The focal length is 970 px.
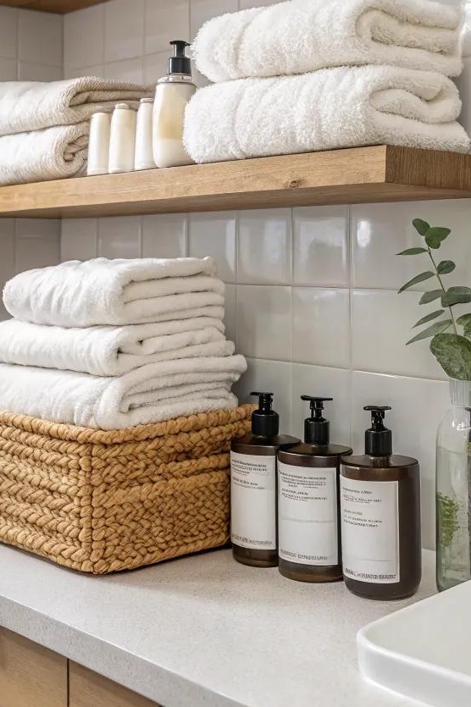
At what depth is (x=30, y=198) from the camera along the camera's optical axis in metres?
1.54

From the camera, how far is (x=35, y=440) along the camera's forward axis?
1.37m

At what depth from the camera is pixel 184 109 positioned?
52.5 inches

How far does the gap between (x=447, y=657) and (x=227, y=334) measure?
28.4 inches

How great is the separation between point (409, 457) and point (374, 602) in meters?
0.19

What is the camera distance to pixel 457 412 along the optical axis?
3.68ft

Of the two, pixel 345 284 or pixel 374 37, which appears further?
pixel 345 284

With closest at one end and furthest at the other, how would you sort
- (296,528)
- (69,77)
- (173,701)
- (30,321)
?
(173,701)
(296,528)
(30,321)
(69,77)

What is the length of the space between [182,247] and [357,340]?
422 millimetres

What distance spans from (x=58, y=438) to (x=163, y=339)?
19cm

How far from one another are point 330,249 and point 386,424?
26cm

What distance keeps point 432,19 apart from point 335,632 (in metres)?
0.71

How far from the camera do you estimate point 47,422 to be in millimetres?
1358

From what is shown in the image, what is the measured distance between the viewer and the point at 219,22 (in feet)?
3.91

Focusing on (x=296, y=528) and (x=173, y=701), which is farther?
(x=296, y=528)

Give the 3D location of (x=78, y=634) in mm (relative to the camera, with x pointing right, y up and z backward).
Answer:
(-172, -307, -1115)

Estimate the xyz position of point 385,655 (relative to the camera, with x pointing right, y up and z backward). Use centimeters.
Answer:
(14, -27, -90)

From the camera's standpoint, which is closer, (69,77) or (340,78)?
(340,78)

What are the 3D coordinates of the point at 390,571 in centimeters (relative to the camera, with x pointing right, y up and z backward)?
(18, -25, -115)

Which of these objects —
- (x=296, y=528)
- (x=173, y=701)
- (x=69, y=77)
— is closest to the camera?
(x=173, y=701)

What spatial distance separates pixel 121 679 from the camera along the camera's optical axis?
3.46 ft

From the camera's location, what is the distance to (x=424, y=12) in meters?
1.11

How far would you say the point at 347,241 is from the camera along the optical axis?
1383mm
